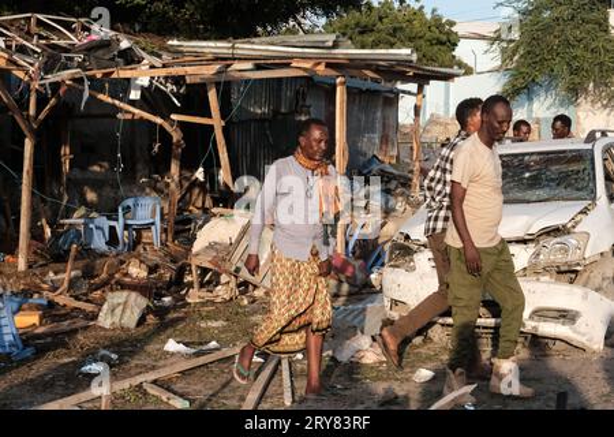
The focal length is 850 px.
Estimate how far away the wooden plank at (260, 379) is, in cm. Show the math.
Edge pixels: (275, 355), (247, 409)
Physical size ≈ 42.0 cm
Size in the image = √((275 - 247)² + (409 - 355)²) = 61 px
Depth = focal length × physical size / size in the image = 850 × 42.0 / 61 = 585.2 cm
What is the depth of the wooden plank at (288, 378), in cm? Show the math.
Edge pixels: (285, 356), (289, 406)
Physical size ≈ 34.9 cm
Size in the image = √((289 - 285)² + (406 - 356)²) = 50 px
Depth = focal length × physical size / size in the image = 850 × 34.9 / 50 = 593.3 cm
